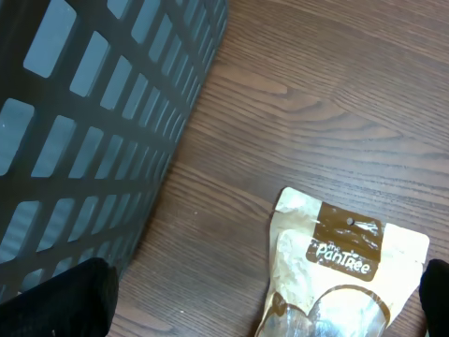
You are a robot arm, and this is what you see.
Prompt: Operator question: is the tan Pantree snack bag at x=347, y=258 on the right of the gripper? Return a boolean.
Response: true

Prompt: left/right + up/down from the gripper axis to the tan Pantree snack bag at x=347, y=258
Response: right by 88 millimeters / down by 139 millimeters

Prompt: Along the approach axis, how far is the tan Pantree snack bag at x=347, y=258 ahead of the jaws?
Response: 159 millimeters

